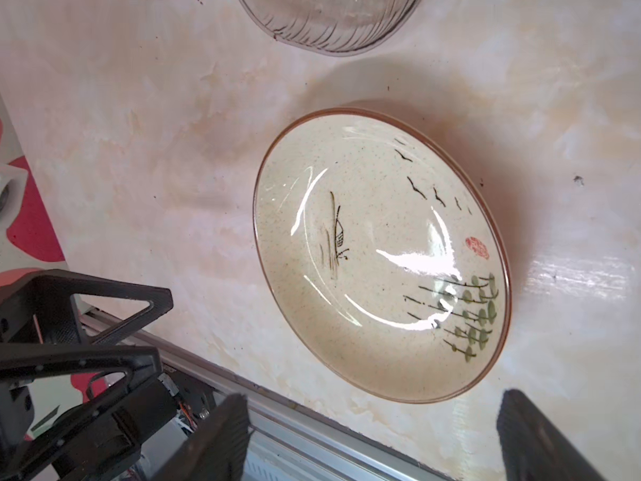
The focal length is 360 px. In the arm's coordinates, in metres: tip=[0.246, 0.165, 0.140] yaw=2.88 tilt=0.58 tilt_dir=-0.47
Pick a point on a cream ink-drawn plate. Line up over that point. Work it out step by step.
Cream ink-drawn plate: at (381, 257)
Spot straight below the gripper: (484, 246)
Offset right in the image: about -0.072 m
Offset up in the image: about -0.034 m
Image right, in the arm's axes = (cos(yaw), sin(yaw)) = (cos(2.88), sin(2.88)) = (-0.966, 0.259)
Image up, in the arm's axes = (-sin(yaw), cos(yaw)) = (-0.259, -0.966)
Move = offset right * image right + offset up * image up = -0.072 * (-0.966, 0.259) + (-0.034) * (-0.259, -0.966) = (0.078, 0.014) m
Target = tip + move = (0.246, 0.165) + (0.078, 0.014) = (0.324, 0.179) m
Length of the move = sqrt(0.078^2 + 0.014^2) = 0.079 m
Lined up to begin with (within 0.02 m)? 0.079 >= 0.02, so no
